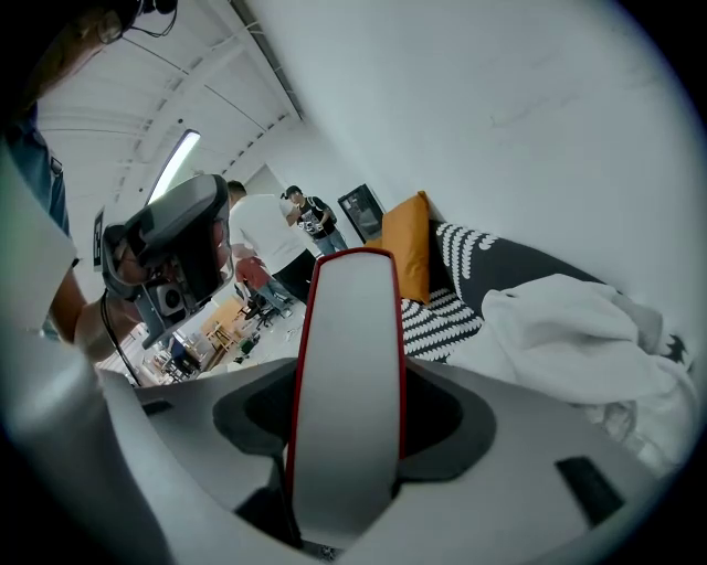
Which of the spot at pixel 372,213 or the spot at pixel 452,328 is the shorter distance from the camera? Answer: the spot at pixel 452,328
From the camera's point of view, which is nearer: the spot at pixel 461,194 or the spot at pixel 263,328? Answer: the spot at pixel 461,194
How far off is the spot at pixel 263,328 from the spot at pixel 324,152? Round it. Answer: roughly 11 feet
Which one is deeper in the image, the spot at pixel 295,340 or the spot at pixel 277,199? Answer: the spot at pixel 295,340
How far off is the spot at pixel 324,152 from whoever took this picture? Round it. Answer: roughly 8 feet
